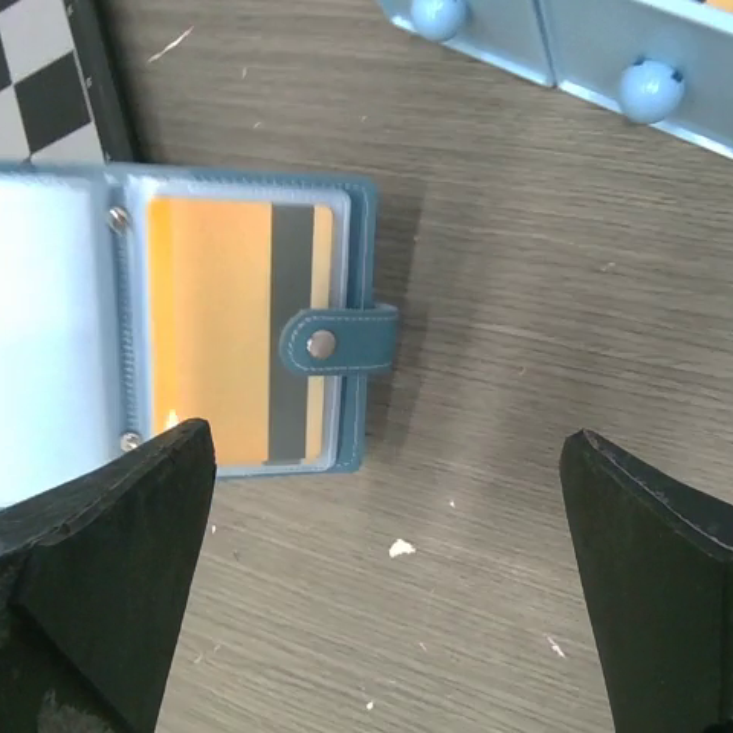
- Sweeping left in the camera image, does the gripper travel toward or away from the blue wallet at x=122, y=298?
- Toward.
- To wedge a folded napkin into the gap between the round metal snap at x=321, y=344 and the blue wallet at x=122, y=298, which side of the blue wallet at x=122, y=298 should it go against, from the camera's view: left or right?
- Right.
